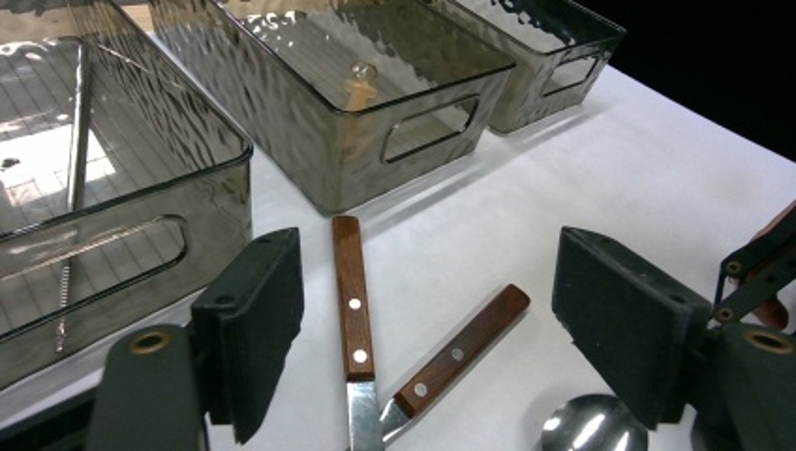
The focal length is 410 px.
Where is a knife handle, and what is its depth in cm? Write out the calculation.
Location: (434, 378)
Endpoints: (452, 340), (473, 362)
Apparent span = √((473 − 452)² + (362 − 340)²) = 30 px
True span ≈ 1.4 cm
Depth = focal length × true span ÷ apparent span = 410 × 1.4 ÷ 30 = 19.1 cm
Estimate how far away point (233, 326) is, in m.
0.064
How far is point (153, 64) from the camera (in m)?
0.207
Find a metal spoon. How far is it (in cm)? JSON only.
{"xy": [592, 425], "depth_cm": 17.6}
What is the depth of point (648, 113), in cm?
44.9
